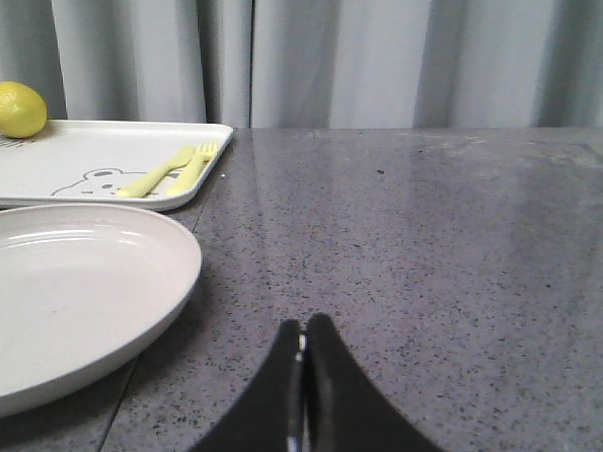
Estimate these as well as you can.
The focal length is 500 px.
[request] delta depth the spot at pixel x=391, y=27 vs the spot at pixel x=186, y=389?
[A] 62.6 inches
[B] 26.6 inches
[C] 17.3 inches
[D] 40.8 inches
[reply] C
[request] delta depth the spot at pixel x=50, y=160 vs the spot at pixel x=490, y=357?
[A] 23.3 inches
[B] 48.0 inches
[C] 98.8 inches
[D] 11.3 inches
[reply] D
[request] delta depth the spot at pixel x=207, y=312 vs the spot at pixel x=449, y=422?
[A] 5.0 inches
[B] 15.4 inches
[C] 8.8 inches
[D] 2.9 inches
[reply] D
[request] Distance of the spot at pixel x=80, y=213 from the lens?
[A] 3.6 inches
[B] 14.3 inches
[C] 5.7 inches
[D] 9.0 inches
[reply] B
